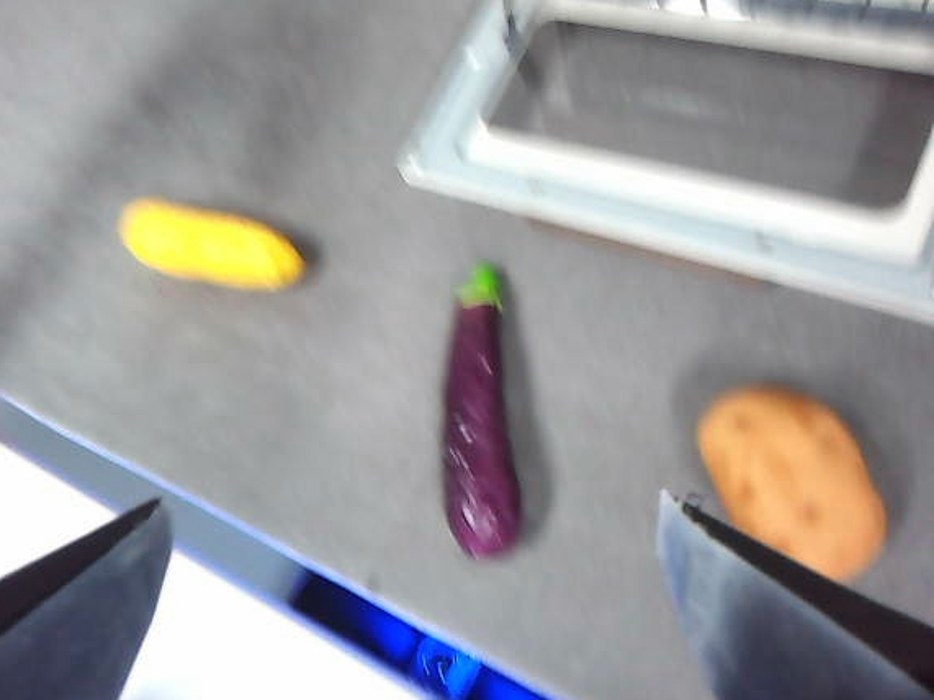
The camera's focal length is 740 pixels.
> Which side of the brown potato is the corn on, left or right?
left
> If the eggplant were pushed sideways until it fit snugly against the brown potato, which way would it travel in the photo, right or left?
right
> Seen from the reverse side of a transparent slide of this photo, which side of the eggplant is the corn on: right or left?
right
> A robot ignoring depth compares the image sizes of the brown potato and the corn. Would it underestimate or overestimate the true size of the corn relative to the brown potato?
underestimate
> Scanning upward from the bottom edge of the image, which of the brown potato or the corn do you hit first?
the brown potato
